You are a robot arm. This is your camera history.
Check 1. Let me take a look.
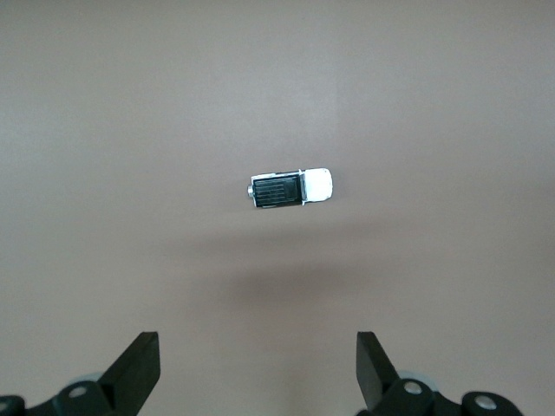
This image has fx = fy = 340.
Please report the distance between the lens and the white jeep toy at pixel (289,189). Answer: I'd estimate 519 mm.
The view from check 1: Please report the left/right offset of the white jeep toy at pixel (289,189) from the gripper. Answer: Roughly 23 mm right for the white jeep toy at pixel (289,189).
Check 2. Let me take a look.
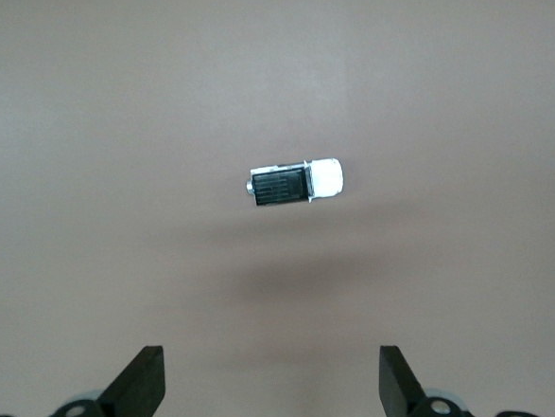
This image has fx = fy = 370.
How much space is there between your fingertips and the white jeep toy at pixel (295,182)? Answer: Around 349 mm, I'd say.
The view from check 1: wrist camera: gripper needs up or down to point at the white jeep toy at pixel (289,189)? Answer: In the picture, up.
